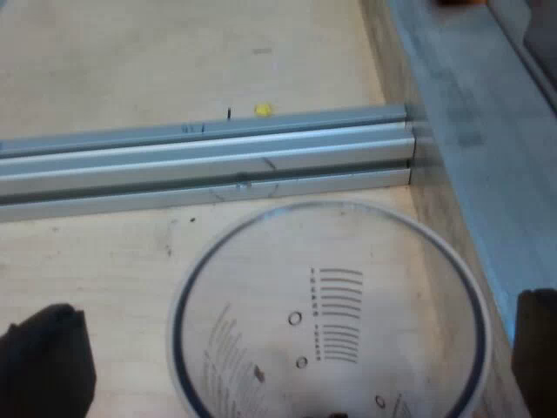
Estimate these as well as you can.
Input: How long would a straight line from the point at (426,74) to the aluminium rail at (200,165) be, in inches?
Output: 4.3 inches
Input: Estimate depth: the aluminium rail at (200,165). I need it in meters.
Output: The aluminium rail at (200,165) sits about 0.244 meters away.
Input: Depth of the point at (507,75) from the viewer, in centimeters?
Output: Close to 23.2 centimeters.
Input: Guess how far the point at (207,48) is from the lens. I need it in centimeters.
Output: It's about 35.9 centimeters away.
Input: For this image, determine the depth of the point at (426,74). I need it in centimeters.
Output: That's 23.8 centimeters.
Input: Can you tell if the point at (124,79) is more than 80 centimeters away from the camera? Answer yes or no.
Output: no
